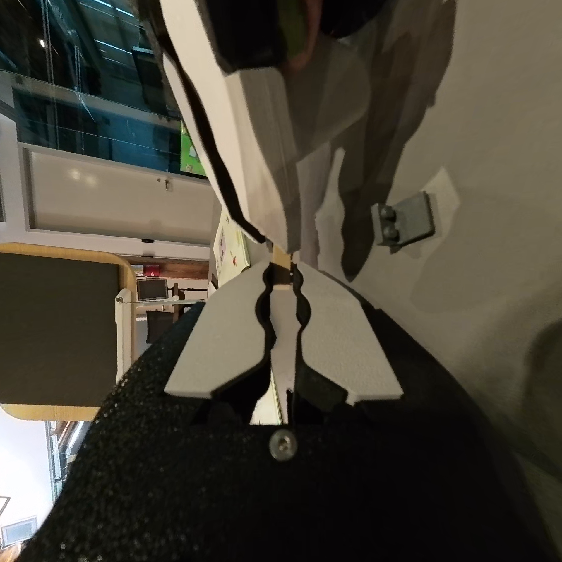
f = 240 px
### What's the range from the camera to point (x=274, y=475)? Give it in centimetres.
Approximately 4.5 centimetres.

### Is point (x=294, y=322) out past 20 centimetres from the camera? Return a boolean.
False

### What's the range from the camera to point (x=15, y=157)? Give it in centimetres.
Approximately 268.5 centimetres.

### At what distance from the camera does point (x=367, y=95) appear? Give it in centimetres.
Approximately 8.4 centimetres.

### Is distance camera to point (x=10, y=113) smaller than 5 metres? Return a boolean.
True

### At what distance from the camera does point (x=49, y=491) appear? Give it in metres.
Approximately 3.685 metres.

